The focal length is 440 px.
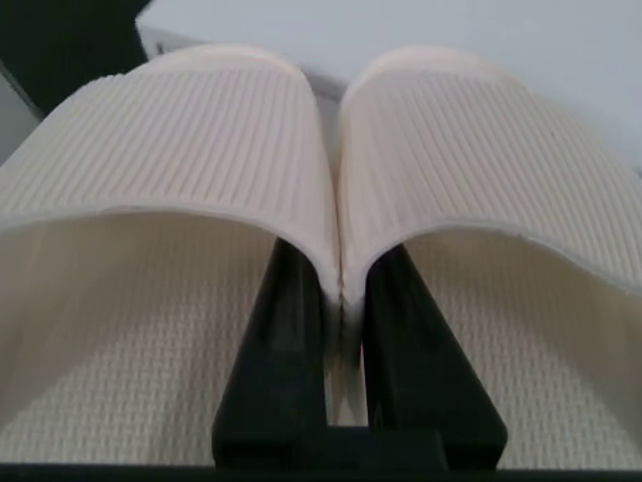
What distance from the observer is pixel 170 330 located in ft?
0.689

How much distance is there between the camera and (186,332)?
20.7 centimetres

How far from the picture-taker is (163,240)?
0.227 metres

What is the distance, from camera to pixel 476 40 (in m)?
0.313

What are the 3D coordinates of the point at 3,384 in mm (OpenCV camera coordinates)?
(-139, 63, 185)

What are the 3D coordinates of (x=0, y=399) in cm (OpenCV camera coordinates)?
(-14.0, 6.9, 18.5)

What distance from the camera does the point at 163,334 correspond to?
210 millimetres

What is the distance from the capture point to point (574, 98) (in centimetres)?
28.3

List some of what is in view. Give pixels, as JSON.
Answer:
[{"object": "slippers", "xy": [213, 174]}]

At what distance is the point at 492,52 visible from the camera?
30.6 centimetres

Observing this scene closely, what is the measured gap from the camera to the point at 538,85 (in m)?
0.289
